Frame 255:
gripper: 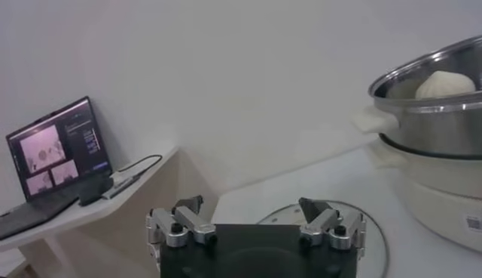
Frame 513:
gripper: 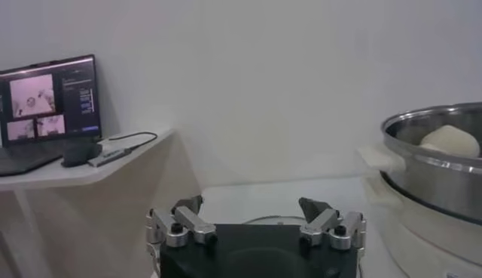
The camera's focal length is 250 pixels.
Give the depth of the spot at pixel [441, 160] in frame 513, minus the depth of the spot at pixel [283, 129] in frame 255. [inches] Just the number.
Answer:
-17.1
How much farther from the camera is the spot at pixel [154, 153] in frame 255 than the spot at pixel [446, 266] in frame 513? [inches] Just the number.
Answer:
19.3
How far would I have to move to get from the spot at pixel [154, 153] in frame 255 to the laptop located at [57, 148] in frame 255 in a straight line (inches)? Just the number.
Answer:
12.7
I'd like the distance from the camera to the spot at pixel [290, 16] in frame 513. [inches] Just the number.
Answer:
24.9
